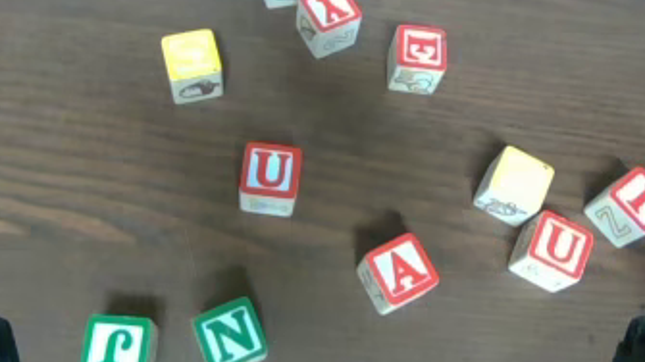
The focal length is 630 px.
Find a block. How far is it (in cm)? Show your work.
Location: (395, 268)
Endpoints: (364, 289), (428, 257)
Span in the image = √((428 - 364)² + (289 - 257)²) = 72 px
Real span ≈ 3.7 cm
Distance = focal length × real span / span in the image = 630 × 3.7 / 72 = 32.4 cm
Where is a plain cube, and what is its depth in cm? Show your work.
Location: (511, 193)
Endpoints: (498, 219), (529, 157)
Span in the image = √((529 - 498)² + (219 - 157)²) = 69 px
Real span ≈ 4.0 cm
Distance = focal length × real span / span in the image = 630 × 4.0 / 69 = 36.5 cm
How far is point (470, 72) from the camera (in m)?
0.411
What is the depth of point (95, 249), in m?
0.339
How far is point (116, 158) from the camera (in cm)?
36.1
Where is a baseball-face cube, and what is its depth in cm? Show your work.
Location: (328, 18)
Endpoints: (298, 30), (358, 9)
Span in the image = √((358 - 298)² + (30 - 9)²) = 64 px
Real span ≈ 4.0 cm
Distance = focal length × real span / span in the image = 630 × 4.0 / 64 = 39.4 cm
